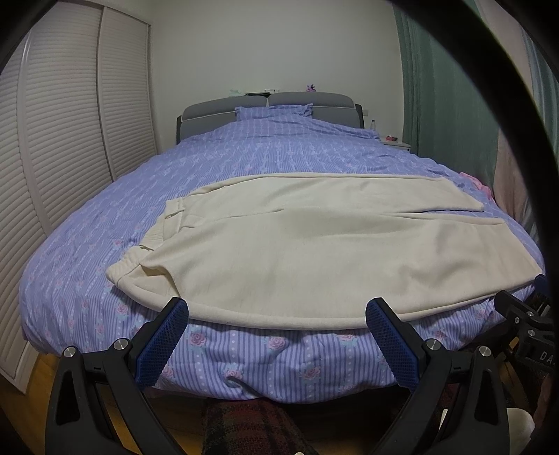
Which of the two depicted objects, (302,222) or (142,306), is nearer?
(142,306)

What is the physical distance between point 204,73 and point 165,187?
2.056m

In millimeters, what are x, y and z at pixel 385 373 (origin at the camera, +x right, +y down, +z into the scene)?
(140, 175, 209)

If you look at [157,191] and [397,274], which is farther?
[157,191]

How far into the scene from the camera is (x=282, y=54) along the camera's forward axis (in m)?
1.699

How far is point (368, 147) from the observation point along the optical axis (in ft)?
3.139

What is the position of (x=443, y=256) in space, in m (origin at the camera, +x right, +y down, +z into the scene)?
(0.293, 0.033, 0.294)

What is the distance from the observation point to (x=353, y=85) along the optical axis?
183.7 centimetres

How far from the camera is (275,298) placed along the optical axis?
0.277 meters

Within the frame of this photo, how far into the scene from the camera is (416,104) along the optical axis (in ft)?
5.050

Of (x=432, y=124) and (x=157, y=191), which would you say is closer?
(x=157, y=191)

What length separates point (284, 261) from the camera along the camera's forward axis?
1.054 ft

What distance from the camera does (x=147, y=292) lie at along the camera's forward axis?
0.857ft

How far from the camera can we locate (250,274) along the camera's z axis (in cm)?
30.1

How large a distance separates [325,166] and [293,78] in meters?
1.867

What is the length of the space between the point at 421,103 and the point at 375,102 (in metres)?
0.597

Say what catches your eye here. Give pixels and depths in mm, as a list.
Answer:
- grey headboard (262,102): 1831 mm
- bed (280,157): 810 mm

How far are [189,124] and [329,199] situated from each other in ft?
6.539
